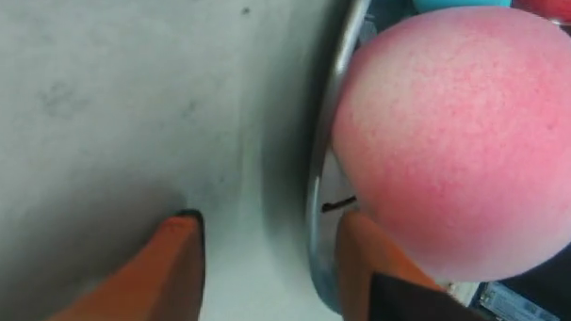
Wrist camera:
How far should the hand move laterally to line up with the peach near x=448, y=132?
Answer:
For the peach near x=448, y=132: 4 cm right.
